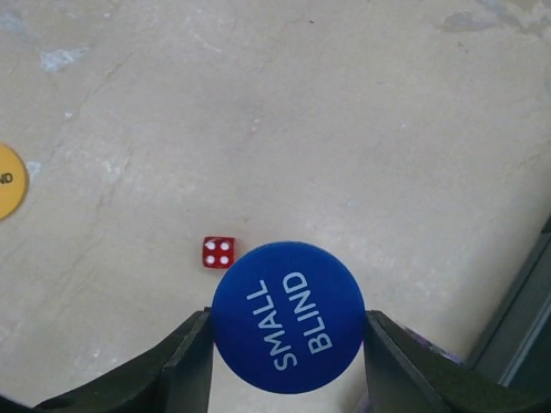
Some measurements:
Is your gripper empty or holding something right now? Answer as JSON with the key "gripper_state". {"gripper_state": "holding something"}
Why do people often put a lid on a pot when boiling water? A lid traps heat and steam, so the water boils faster.
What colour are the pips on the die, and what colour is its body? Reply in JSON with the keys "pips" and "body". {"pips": "white", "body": "red"}
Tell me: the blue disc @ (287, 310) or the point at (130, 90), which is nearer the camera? blue disc @ (287, 310)
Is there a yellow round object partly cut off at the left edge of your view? Yes, there is.
